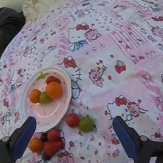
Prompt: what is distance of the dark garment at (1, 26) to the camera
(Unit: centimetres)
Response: 75.7cm

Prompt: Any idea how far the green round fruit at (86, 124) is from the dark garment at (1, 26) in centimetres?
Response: 126.1cm

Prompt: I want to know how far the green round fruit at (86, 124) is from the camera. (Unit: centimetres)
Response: 18.8cm

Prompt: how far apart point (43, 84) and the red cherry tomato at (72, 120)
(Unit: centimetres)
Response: 18.0cm

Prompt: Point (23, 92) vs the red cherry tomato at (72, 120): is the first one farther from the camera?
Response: Yes

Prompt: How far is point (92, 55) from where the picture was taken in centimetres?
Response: 26.3cm

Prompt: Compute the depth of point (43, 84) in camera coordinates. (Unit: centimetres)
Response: 32.6cm

